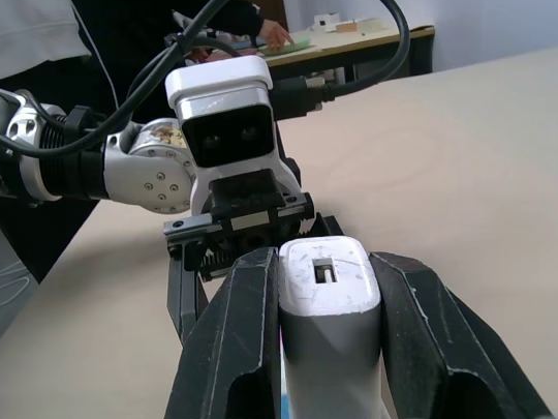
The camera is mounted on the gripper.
Question: What's the camera depth reading for the white charger at pixel <328, 327> (centimeters)? Just the number.
Answer: 8.0

Question: What's the distance to the surface at <239, 185> from the camera position (centimeters)? Just the number.
Answer: 20.6

Question: Depth reading at the surface at <295, 226> (centimeters)? Just the number.
Answer: 21.3

Question: Where along the depth axis is the surface at <57, 138>, counting from the camera (centimeters)? Just the number.
Answer: 27.3

Question: the camera and the surface at <291, 191> more than 10 cm apart?
Answer: yes

Question: closest to cam between the surface at <121, 138> and the surface at <376, 349>?
Answer: surface at <376, 349>

Question: For this image, determine the depth of the surface at <556, 408>. [centimeters] Just the number.
Answer: 14.8

